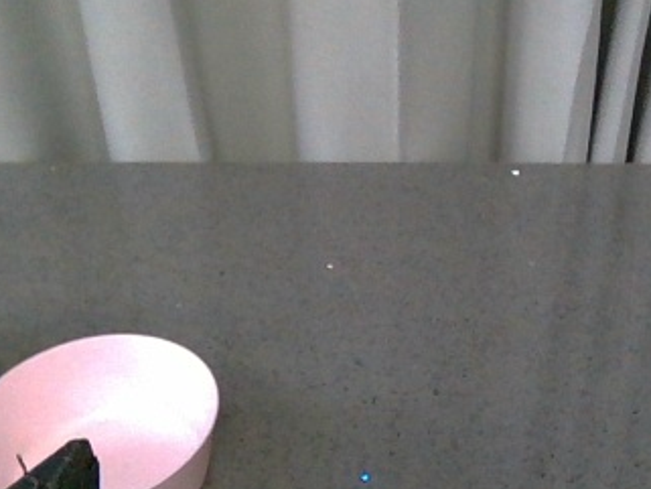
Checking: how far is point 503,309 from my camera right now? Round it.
Maybe 52 cm.
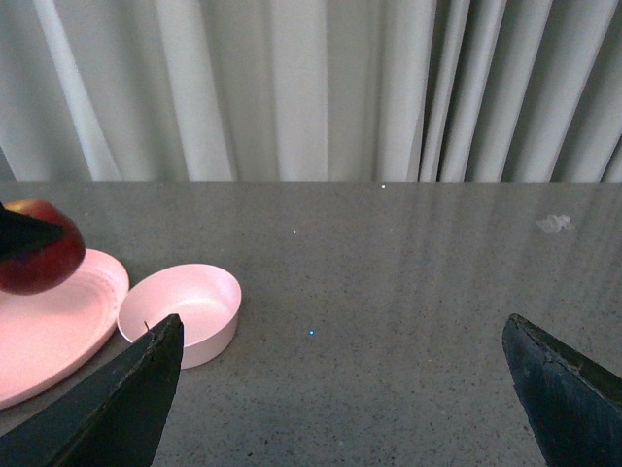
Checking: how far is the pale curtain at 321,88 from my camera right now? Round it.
Maybe 61 cm.
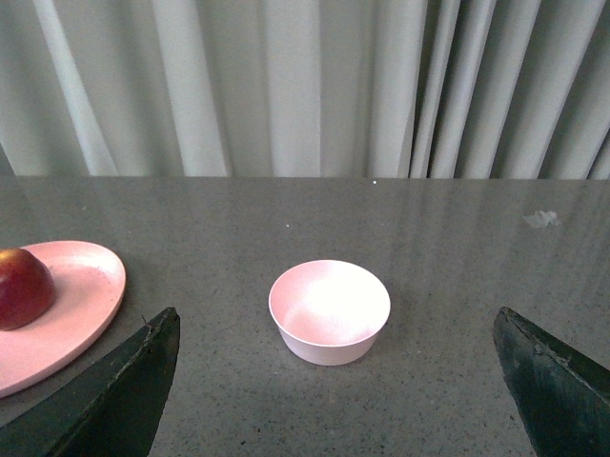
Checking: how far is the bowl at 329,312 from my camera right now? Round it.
Maybe 42 cm.
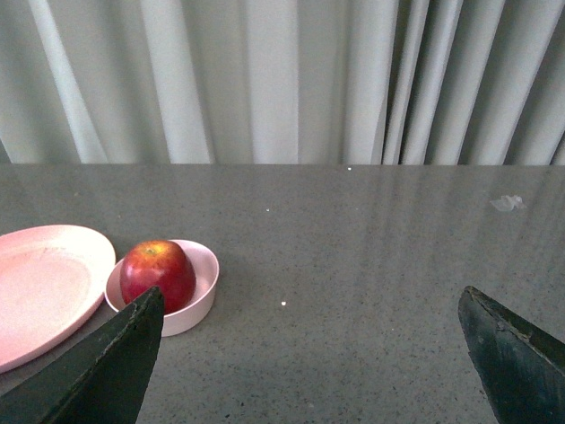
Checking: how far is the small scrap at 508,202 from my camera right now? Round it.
Maybe 60 cm.
